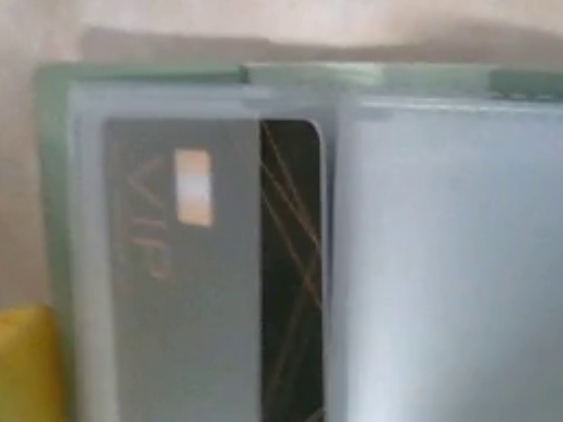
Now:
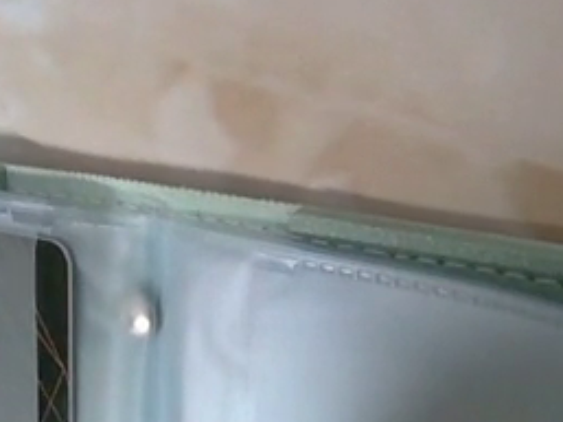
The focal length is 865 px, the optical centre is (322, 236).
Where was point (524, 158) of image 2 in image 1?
out of view
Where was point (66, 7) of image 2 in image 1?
out of view
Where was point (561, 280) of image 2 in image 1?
moved
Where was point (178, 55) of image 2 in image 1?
out of view
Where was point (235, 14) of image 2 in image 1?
out of view
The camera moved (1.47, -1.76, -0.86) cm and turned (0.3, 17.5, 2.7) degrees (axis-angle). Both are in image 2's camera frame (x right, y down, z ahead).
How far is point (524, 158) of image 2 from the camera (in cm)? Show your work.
In image 1: out of view, so can't triangulate
Depth ≈ 8.3 cm
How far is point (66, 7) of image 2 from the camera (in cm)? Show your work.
In image 1: out of view, so can't triangulate
Depth ≈ 10.9 cm
